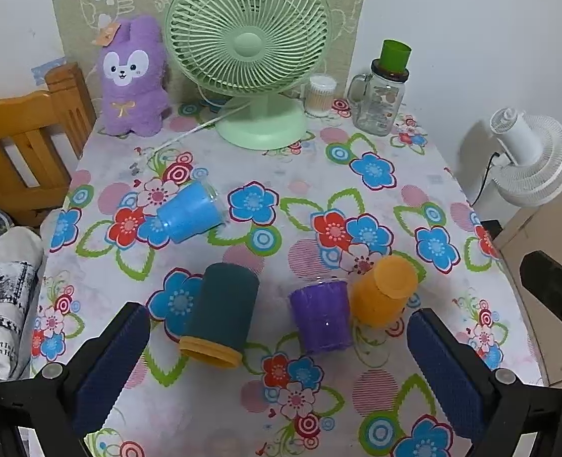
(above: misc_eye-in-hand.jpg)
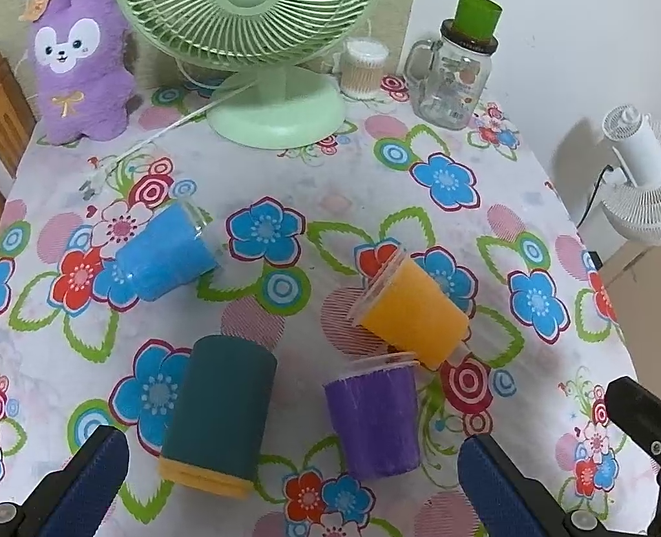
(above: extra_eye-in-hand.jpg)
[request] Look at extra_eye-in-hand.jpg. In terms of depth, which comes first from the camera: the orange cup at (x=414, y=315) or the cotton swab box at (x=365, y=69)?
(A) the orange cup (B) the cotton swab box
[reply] A
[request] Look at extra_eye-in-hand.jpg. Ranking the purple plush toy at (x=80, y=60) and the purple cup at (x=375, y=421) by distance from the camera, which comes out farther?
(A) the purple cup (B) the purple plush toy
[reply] B
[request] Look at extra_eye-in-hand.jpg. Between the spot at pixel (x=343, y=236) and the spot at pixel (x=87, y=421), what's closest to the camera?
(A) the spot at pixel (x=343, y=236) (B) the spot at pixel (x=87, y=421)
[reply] B
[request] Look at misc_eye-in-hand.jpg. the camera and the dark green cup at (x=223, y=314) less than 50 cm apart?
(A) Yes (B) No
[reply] A
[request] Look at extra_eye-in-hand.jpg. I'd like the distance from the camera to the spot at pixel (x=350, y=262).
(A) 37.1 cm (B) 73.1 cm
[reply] A
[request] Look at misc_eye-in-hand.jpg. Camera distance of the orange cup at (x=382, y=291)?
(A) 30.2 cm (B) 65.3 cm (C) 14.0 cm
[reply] A
